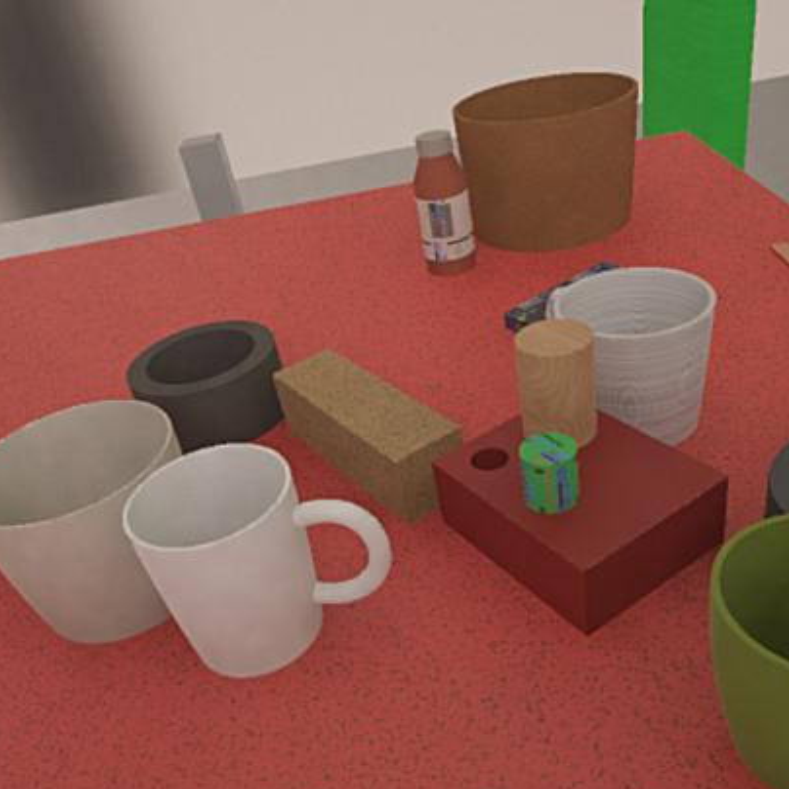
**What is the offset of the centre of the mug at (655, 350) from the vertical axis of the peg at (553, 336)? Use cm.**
8.2 centimetres

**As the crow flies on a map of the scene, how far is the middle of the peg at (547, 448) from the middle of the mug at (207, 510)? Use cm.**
15.2 centimetres

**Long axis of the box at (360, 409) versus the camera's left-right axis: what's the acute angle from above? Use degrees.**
55 degrees

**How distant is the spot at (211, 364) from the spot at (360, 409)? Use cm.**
18.2 centimetres

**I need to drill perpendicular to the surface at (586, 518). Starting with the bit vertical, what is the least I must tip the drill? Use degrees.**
0 degrees

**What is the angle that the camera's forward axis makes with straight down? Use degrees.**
60 degrees

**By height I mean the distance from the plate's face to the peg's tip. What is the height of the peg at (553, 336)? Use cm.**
5.5 centimetres

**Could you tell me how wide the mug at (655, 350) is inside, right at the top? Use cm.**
8.1 centimetres

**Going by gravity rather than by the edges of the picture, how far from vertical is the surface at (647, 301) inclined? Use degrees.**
4 degrees

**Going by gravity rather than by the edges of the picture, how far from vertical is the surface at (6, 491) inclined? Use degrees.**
3 degrees

